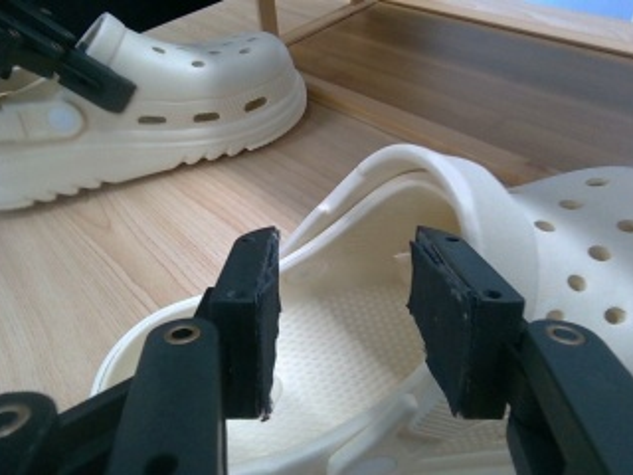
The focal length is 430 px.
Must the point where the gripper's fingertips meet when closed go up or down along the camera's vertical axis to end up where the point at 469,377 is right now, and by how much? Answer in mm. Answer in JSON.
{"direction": "down", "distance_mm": 18}

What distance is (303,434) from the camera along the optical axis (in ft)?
0.608

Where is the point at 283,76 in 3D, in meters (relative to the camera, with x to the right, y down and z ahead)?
(-0.024, -0.119, 0.317)

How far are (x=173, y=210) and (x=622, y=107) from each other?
33.6 cm

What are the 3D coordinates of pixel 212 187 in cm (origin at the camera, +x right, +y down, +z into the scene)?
(-7.5, -3.6, 30.7)

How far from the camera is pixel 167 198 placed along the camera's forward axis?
303 mm

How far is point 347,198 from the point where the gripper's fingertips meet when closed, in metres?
0.057

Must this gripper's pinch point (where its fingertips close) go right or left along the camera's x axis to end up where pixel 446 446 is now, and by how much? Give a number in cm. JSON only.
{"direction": "right", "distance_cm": 3.0}

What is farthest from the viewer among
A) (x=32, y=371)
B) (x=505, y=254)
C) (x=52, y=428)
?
(x=32, y=371)

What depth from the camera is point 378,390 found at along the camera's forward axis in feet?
0.643

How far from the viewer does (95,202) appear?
1.007 feet

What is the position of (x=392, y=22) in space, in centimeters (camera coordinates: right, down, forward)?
(8.2, -23.1, 46.2)

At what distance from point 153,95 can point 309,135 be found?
0.118 metres

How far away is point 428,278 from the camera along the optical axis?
91 millimetres

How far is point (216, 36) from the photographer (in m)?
0.493

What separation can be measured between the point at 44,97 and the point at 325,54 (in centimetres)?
25.9

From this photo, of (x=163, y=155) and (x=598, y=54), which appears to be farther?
(x=598, y=54)

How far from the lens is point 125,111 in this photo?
28.2 centimetres

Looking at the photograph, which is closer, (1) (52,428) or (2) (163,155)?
(1) (52,428)

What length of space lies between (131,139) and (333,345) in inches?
7.84

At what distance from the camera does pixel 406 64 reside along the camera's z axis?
39.8cm

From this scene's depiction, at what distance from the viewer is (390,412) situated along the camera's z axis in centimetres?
10.4

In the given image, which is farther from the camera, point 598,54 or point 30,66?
point 598,54

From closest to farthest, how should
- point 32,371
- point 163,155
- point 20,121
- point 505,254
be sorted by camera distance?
1. point 505,254
2. point 32,371
3. point 20,121
4. point 163,155

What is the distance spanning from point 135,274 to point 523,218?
0.700ft

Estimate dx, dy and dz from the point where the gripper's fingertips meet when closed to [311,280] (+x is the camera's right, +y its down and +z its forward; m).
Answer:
(-0.009, 0.013, 0.087)

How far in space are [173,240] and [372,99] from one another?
0.662 feet
